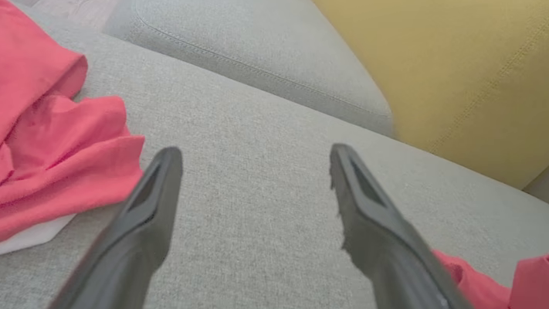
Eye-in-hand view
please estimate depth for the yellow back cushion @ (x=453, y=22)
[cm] roughly 75cm
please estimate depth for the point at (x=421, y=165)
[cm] roughly 49cm
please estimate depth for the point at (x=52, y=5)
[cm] roughly 111cm
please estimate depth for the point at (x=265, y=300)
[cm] roughly 22cm
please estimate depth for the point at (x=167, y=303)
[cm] roughly 20cm
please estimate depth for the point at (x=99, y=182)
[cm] roughly 21cm
